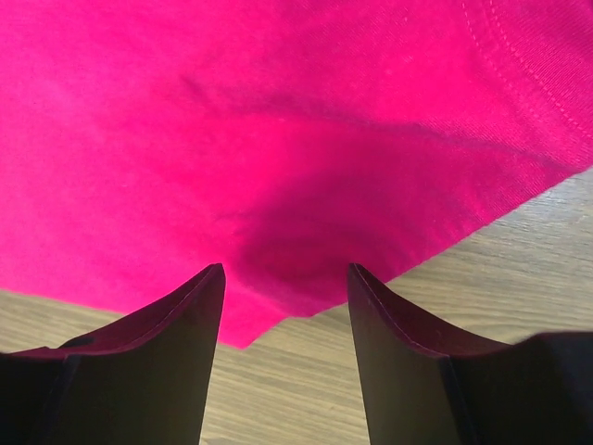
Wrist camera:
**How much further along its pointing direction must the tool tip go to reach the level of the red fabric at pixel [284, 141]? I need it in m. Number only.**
0.030

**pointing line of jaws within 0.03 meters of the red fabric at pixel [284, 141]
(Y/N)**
N

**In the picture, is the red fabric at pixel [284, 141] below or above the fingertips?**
above

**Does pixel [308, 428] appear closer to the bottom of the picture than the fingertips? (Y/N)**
Y

